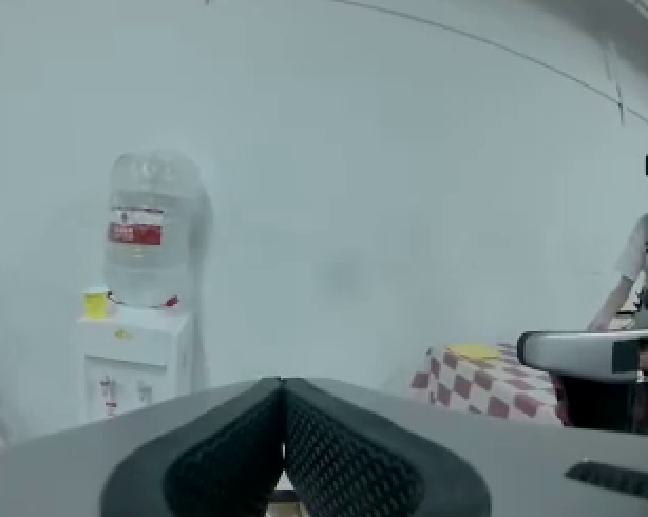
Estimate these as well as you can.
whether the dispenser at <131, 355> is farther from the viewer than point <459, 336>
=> No
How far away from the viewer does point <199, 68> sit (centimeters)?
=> 99.9 cm, roughly.
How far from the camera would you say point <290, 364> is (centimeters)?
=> Its depth is about 115.9 cm.
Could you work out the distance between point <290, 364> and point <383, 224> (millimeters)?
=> Roughly 625 mm.
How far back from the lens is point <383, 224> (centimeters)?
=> Point <383, 224> sits about 120.4 cm away.
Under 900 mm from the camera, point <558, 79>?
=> No
